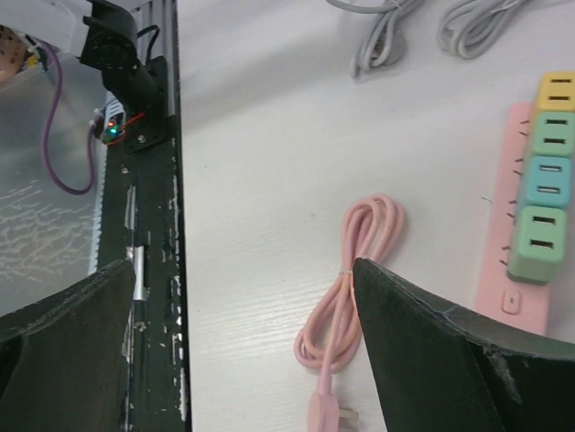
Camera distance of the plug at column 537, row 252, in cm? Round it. I'd estimate 25 centimeters.
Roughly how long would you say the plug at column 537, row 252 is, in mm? Around 53 millimeters long.
